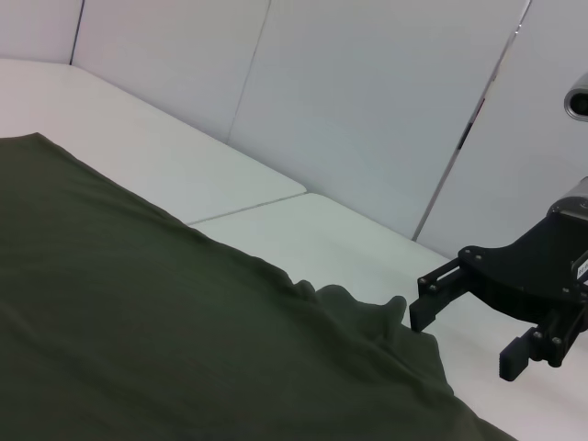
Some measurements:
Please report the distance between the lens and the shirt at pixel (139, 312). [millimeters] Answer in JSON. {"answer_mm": 459}
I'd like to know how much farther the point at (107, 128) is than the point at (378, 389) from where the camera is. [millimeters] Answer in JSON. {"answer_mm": 383}
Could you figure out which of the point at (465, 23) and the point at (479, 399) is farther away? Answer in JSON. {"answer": "point at (465, 23)"}
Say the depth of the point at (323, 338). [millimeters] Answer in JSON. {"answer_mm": 514}
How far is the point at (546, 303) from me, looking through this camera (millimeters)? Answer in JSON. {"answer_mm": 368}
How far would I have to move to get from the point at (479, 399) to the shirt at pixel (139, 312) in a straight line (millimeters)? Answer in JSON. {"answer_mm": 321}
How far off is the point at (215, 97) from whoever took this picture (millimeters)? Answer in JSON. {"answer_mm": 1018}
